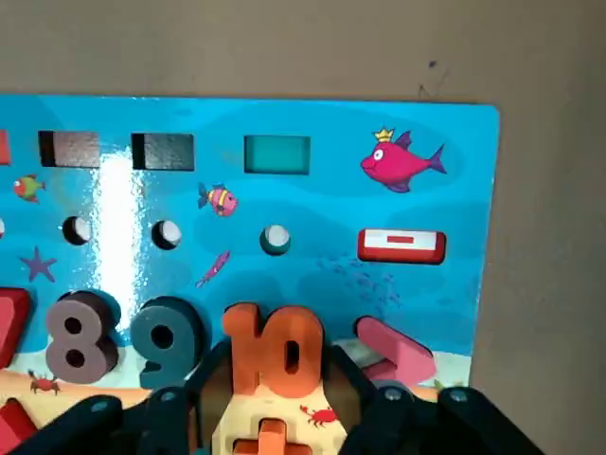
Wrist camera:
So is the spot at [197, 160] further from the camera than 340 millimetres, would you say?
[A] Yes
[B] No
[B] No
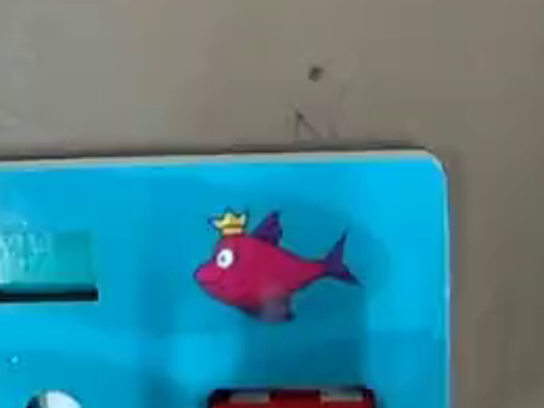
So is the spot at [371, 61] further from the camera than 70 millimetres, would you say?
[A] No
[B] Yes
[B] Yes
